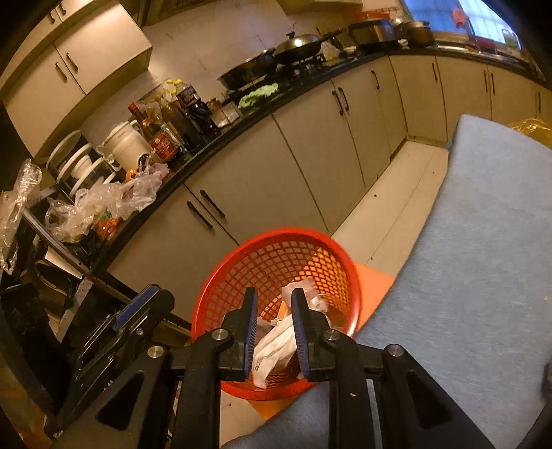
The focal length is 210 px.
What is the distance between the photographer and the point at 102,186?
551 mm

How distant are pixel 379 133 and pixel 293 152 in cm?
72.0

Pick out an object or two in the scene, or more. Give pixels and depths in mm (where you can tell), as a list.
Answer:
- white printed wrapper (273,349): 215 mm
- blue-grey cloth (483,263)

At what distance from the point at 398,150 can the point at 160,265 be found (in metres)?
1.692

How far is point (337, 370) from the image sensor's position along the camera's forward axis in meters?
0.059

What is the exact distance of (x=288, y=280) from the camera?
1.080 feet

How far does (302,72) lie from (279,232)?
94.1 cm

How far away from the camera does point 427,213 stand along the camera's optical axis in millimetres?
939

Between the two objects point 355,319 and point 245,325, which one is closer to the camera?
point 245,325

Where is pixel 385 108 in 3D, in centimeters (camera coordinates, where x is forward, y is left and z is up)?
(102.4, -73.0, 82.6)

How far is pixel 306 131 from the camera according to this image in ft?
2.539

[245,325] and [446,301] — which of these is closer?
[245,325]

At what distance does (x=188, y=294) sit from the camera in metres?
0.749

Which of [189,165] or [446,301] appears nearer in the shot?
[446,301]

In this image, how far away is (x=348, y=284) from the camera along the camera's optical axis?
7.67 inches

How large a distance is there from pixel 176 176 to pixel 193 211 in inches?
5.18

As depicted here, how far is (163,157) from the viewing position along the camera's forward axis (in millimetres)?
648

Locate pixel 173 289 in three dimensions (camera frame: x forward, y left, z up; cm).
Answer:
(70.5, 36.2, -18.9)
